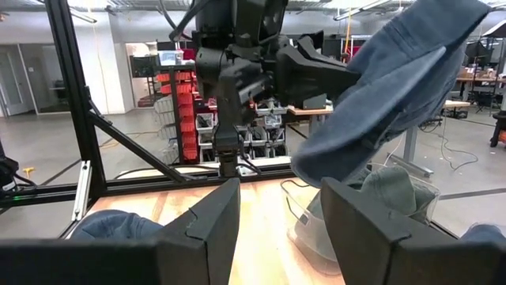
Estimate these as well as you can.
Estimate depth: the cloth at (406, 62). (in millimetres) No need to be exact. Answer: ~203 millimetres
what's the in-plane offset to the cloth at (406, 62) from the tool tip's line
(in millimetres) No need to be exact. Answer: right by 111 millimetres, up by 45 millimetres
